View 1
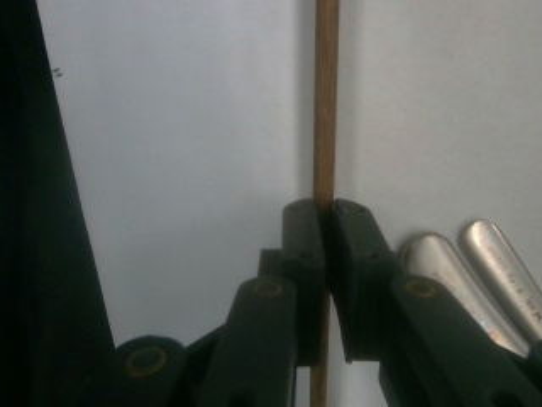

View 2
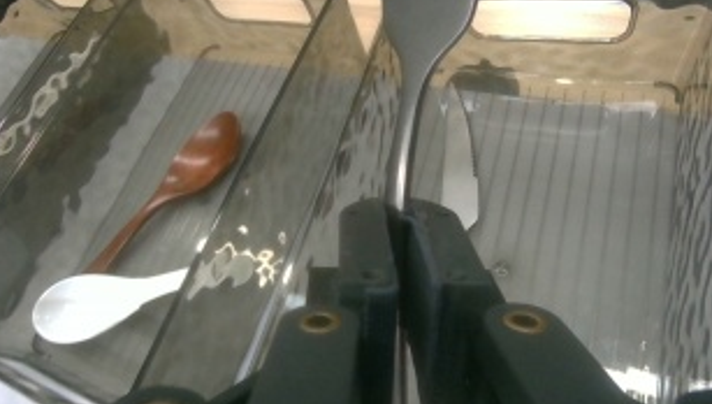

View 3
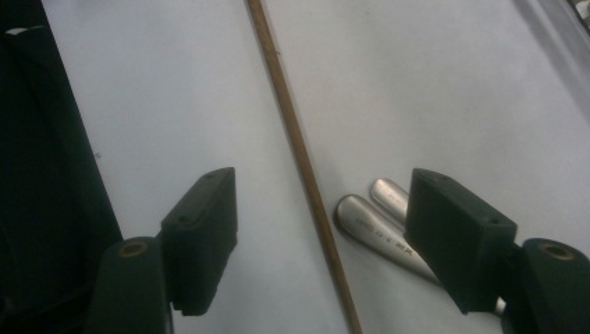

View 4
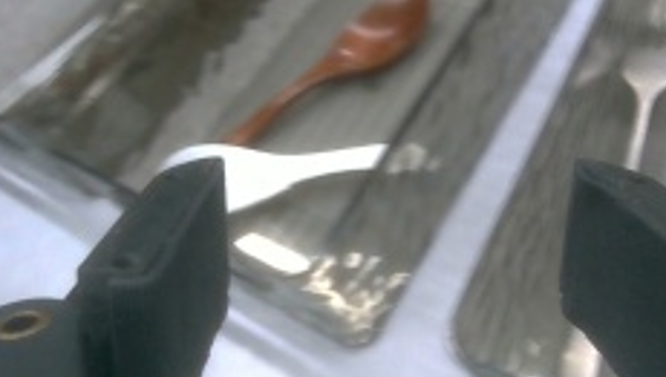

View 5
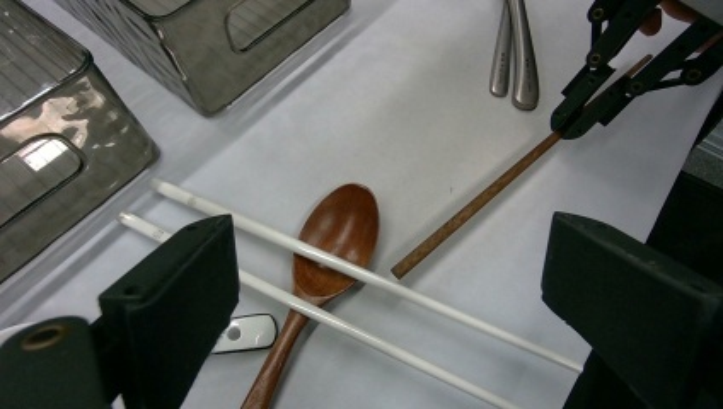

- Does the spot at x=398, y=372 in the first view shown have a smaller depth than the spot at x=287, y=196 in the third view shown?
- Yes.
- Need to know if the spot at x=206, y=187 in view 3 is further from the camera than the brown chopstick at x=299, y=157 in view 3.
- No.
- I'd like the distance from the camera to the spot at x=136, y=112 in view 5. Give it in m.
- Around 0.245 meters.
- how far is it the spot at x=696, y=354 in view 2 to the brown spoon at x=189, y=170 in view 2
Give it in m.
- Around 0.280 meters.
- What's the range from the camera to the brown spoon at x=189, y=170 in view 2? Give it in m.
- Around 0.323 meters.
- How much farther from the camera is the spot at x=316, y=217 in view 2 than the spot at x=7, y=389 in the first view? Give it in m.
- 0.055 meters.
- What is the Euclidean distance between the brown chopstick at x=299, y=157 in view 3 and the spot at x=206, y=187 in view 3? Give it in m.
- Around 0.071 meters.
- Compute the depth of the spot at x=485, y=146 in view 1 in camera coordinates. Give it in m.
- Around 0.115 meters.
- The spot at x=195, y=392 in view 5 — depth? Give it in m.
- Around 0.175 meters.
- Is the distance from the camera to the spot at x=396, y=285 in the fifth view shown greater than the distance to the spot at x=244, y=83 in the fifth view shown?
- No.
